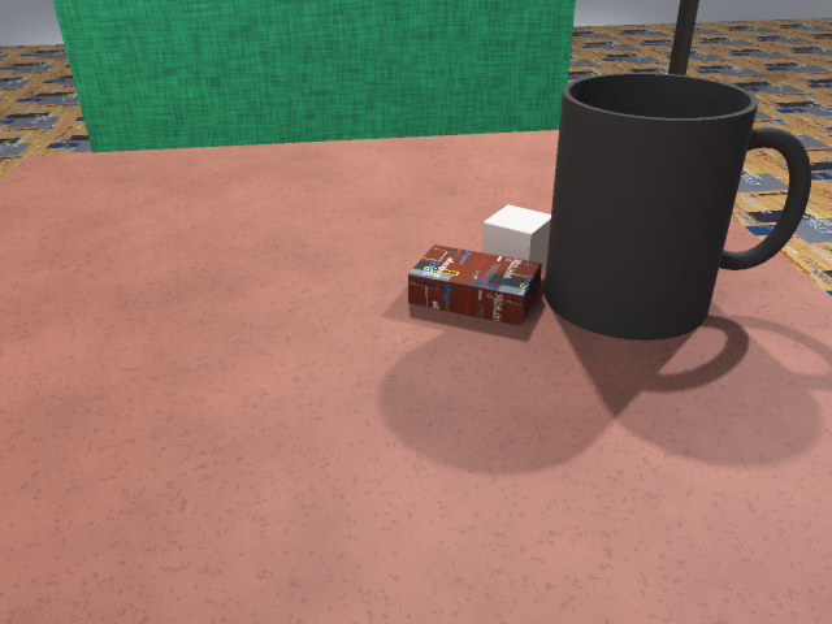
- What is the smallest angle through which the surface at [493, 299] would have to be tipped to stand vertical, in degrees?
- 0 deg
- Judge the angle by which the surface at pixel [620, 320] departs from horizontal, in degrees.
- 90 deg
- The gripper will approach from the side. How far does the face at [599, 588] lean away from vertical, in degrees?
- 90 deg
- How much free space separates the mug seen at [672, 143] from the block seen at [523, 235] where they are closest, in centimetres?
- 1 centimetre
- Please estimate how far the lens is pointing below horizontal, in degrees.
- 31 deg
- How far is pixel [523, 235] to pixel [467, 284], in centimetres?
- 5 centimetres
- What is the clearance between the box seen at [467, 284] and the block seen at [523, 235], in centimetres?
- 1 centimetre
